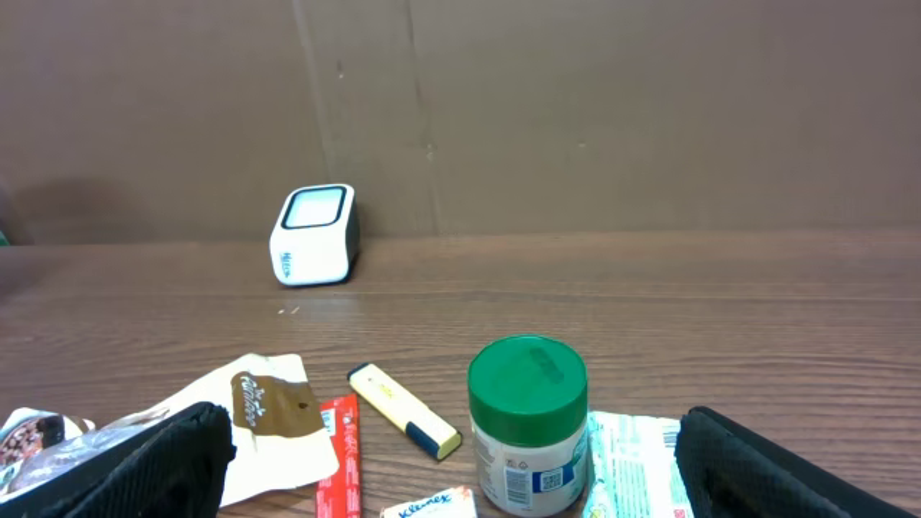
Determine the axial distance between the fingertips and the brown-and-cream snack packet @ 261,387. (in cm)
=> approximately 20.7cm
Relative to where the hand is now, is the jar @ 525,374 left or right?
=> right
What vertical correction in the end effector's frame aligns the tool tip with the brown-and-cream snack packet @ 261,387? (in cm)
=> down: 16.6cm
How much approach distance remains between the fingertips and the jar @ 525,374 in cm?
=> approximately 13.1cm
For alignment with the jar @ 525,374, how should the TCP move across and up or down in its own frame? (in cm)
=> right: 3.7cm and down: 9.1cm
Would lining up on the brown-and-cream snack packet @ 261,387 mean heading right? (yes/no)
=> no
